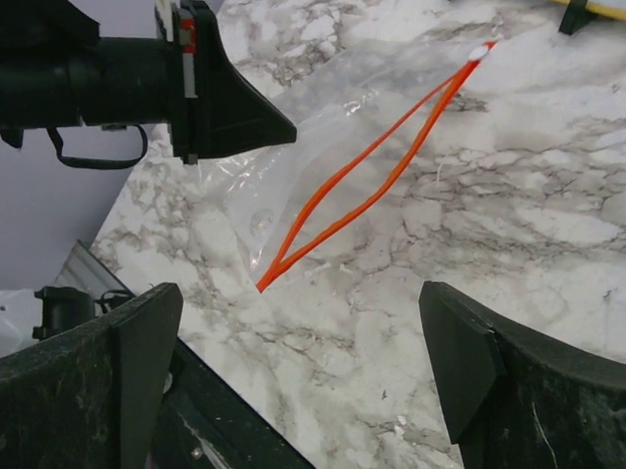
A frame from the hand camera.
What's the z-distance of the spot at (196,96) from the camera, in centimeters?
28.7

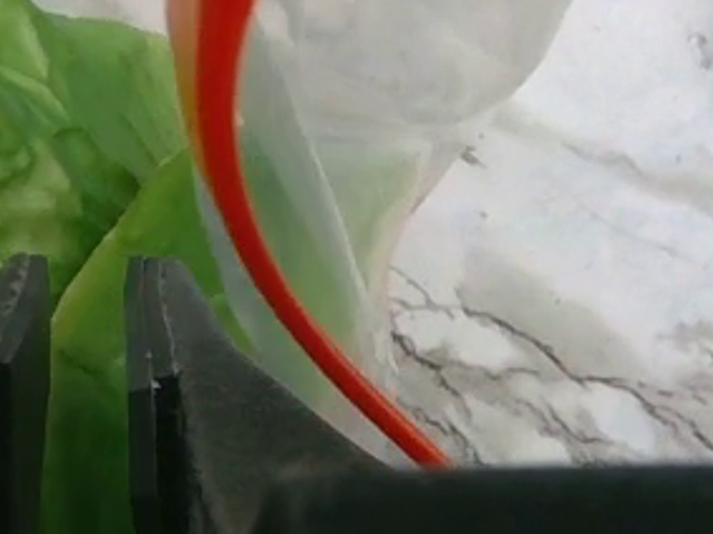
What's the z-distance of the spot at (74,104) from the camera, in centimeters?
18.1

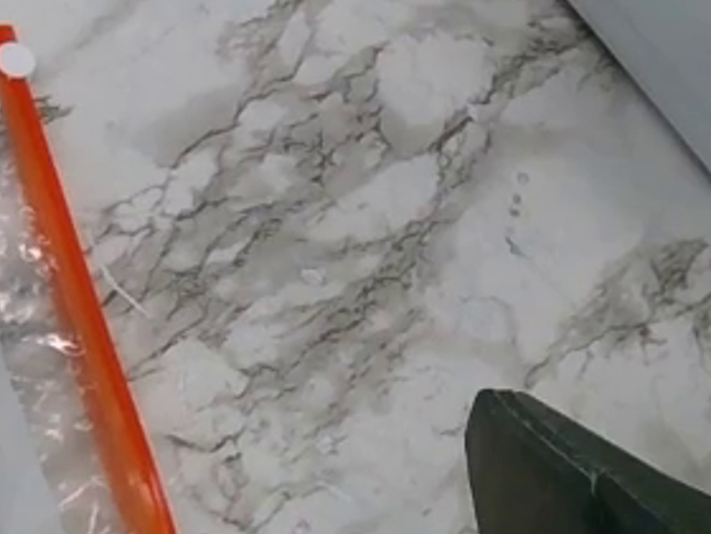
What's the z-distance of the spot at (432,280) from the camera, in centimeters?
46.7

